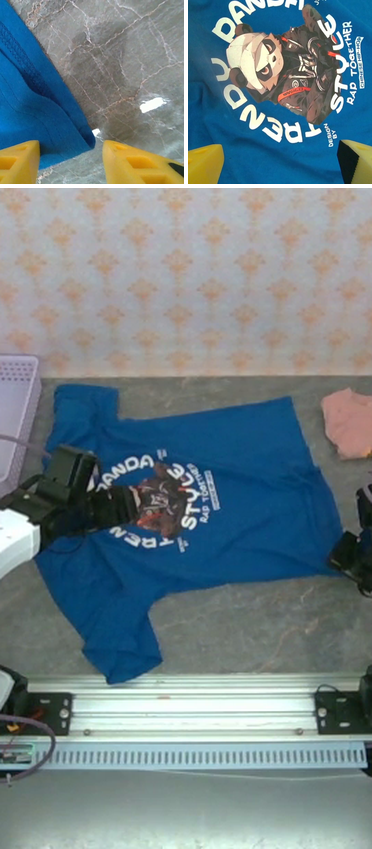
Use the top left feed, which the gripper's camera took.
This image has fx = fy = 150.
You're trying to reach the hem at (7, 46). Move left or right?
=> Left
